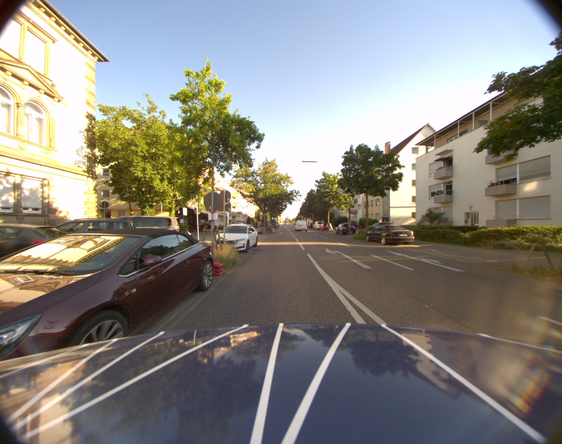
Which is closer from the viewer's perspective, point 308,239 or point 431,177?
point 308,239

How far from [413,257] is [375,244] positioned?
559cm

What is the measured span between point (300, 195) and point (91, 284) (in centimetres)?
2822

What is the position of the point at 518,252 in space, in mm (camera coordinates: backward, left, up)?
(-10711, -12899, -1640)

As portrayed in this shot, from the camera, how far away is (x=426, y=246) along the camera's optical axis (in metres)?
13.5

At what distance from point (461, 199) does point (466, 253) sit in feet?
46.3

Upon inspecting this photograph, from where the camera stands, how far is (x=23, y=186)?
10.0 m

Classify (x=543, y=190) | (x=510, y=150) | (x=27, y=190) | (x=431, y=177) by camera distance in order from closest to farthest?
(x=510, y=150)
(x=27, y=190)
(x=543, y=190)
(x=431, y=177)

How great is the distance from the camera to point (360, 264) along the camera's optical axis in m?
7.65

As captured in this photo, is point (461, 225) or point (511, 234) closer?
point (511, 234)

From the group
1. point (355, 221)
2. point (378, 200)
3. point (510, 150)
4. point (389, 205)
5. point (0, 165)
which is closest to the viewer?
point (510, 150)

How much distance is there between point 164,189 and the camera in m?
13.9

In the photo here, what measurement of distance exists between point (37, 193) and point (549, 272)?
22.0 m

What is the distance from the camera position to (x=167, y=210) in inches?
997

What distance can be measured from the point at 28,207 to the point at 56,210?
42.3 inches

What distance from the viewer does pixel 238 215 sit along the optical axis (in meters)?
55.6

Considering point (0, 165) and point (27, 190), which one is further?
point (27, 190)

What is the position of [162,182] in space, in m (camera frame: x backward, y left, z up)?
(-13.98, 8.33, 2.74)

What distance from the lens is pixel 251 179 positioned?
108 ft

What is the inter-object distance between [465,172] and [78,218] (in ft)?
108

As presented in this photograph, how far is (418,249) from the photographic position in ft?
39.7

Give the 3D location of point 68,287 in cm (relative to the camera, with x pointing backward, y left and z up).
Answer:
(-211, 226, -69)

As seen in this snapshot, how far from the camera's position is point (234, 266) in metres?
7.29
